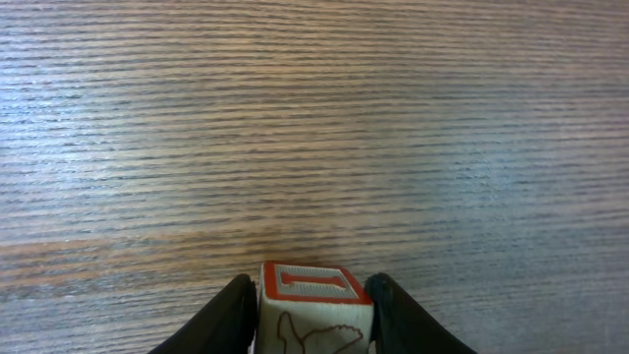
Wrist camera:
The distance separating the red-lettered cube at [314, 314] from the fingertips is 18 millimetres.
